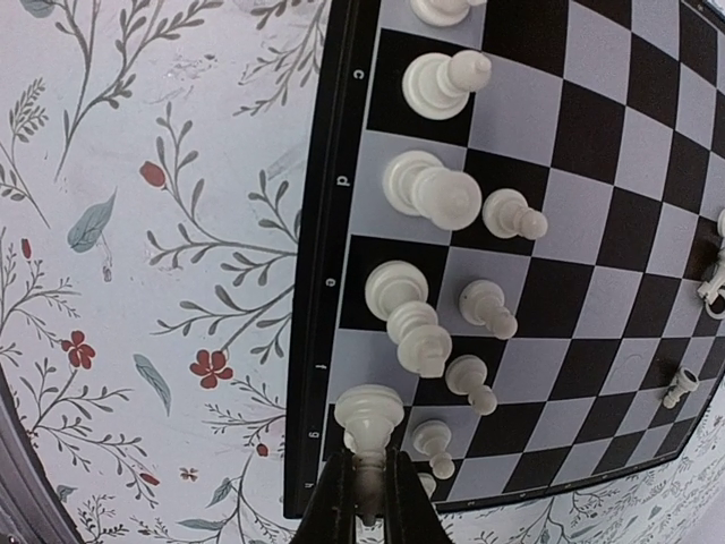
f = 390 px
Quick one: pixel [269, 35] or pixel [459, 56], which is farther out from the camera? Pixel [269, 35]
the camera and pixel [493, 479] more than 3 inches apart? Yes
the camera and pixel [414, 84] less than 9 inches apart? Yes
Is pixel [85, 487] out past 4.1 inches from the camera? Yes
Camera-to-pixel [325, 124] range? 4.2 inches
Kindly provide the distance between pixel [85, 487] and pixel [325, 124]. 9.2 inches
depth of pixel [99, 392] 5.5 inches
